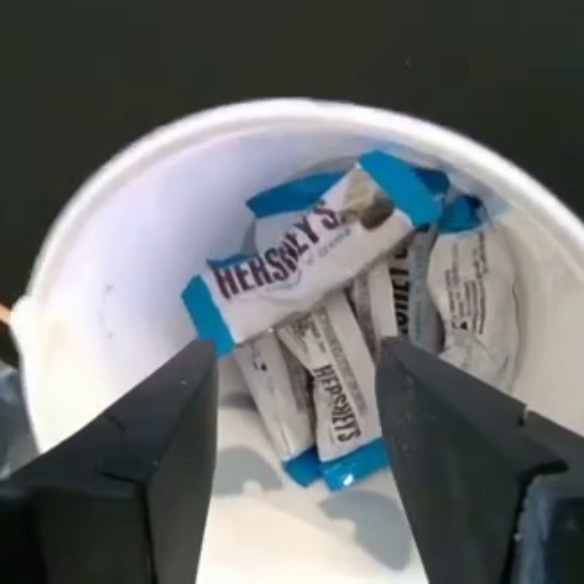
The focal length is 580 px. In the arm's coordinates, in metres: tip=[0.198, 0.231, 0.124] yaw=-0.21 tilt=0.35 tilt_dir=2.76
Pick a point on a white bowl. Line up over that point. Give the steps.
White bowl: pixel (97, 262)
Where the gripper would land: (374, 248)
Offset right in the picture ≈ -0.065 m
Offset up in the picture ≈ 0.004 m
Picture right, in the arm's axes = (cos(yaw), sin(yaw)) = (cos(-0.21), sin(-0.21)) = (0.978, -0.208)
Picture up, in the arm's axes = (-sin(yaw), cos(yaw)) = (0.208, 0.978)
Move = offset right × picture right + offset up × picture up = -0.065 × (0.978, -0.208) + 0.004 × (0.208, 0.978) = (-0.063, 0.017) m
Target = tip + move = (0.198, 0.231) + (-0.063, 0.017) = (0.135, 0.248) m
Length of the move = √((-0.063)² + 0.017²) = 0.065 m
Lined up already (within 0.02 m)? 0.065 ≥ 0.02, so no
